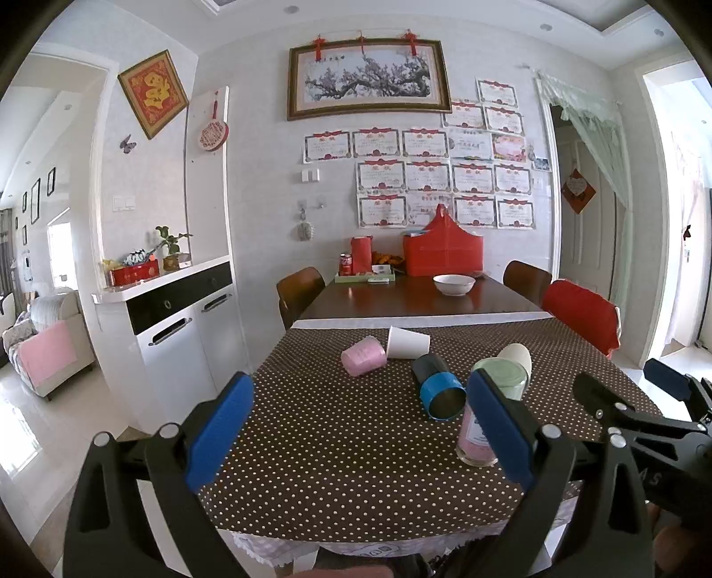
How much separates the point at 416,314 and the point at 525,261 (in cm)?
113.9

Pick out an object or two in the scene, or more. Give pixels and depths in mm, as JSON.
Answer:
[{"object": "white cabinet", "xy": [174, 320], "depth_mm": 1094}]

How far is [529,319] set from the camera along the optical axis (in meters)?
0.730

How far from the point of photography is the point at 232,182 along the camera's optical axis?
1.523 meters

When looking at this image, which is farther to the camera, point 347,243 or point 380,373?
point 347,243

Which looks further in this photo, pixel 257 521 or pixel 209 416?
pixel 257 521

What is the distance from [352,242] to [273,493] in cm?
129.9

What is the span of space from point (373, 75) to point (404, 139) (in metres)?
0.487

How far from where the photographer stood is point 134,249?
111.1 cm

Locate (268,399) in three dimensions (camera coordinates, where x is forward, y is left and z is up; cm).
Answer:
(46.4, 16.6, -18.7)

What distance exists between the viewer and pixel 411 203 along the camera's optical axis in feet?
4.889

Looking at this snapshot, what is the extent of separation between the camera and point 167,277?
41.14 inches

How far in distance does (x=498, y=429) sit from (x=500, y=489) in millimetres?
279

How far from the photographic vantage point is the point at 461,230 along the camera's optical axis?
1.306m

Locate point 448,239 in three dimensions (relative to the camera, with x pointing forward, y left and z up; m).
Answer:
(1.328, -0.466, 0.299)

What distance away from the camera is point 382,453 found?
335 millimetres

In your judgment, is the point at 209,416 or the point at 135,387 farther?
the point at 135,387

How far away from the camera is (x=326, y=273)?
164.3 centimetres
